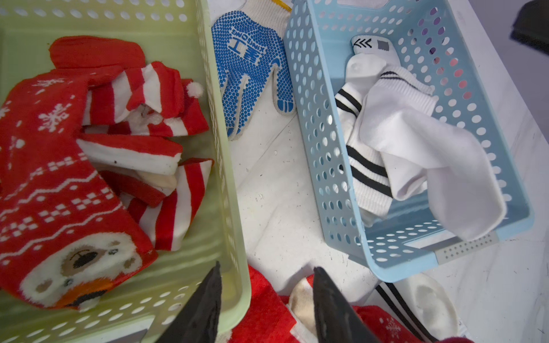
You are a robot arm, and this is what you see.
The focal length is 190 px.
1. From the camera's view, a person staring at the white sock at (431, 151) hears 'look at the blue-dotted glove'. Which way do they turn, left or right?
Left.
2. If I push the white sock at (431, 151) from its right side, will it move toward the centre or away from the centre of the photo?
Toward the centre.
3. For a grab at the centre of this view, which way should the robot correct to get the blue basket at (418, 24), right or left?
Right.
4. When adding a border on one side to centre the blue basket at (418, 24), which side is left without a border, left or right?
Left.
